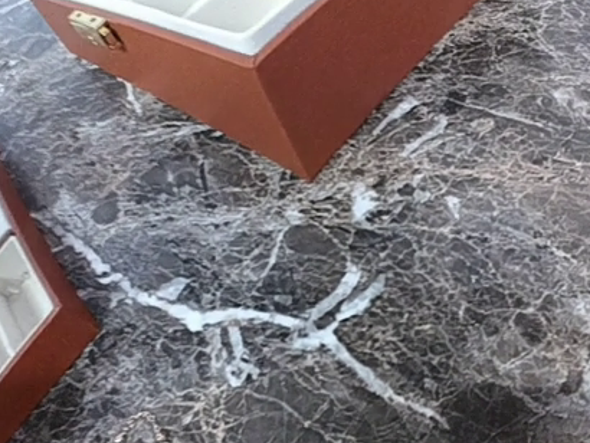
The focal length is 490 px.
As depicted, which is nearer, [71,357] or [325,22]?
[325,22]

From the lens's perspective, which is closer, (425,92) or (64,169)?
(425,92)

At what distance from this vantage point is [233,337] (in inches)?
6.19

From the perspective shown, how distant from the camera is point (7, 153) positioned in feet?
0.884

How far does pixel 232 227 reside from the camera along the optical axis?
7.11 inches

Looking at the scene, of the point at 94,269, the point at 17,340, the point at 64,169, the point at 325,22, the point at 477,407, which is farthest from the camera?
the point at 64,169

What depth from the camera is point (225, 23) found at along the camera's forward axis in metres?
0.215

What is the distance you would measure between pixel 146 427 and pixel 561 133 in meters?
0.177

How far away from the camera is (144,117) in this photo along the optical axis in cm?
23.5

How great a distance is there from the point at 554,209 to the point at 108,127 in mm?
210

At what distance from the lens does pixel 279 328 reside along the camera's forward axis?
0.154m

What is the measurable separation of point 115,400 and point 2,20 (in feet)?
1.467

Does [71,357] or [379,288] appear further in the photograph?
[71,357]

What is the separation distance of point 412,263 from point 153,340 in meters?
0.093

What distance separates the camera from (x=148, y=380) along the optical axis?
0.521ft

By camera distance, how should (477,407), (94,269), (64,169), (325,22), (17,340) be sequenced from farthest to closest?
(64,169)
(94,269)
(17,340)
(325,22)
(477,407)

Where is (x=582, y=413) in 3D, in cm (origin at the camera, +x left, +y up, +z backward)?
(-7.7, -5.2, -11.0)

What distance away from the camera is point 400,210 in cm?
16.2

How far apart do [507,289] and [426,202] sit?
4.1cm

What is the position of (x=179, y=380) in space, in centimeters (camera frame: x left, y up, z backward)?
(3.9, -5.2, -15.5)

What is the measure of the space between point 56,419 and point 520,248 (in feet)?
0.574

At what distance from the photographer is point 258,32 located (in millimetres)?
134

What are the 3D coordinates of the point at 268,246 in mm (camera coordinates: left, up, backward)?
(9, -9, -171)
